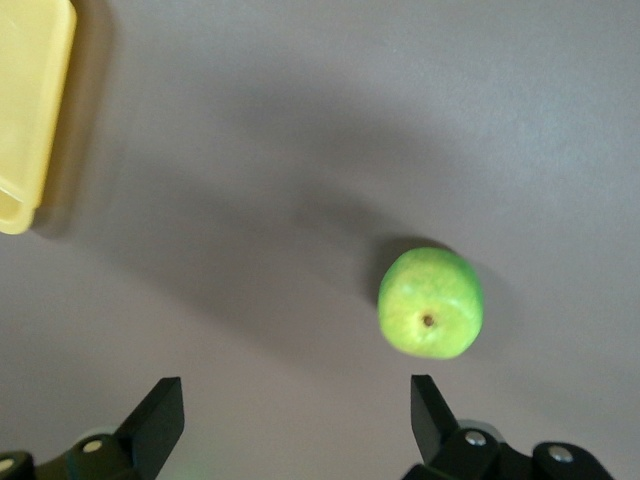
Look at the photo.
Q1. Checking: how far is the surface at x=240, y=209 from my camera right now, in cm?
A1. 35.5cm

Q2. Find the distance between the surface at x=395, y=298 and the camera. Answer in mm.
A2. 269mm

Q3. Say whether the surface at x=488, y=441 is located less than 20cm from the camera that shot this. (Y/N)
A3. Y

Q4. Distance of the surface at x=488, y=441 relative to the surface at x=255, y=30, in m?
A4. 0.316m

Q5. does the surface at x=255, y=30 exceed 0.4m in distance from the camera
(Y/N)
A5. N

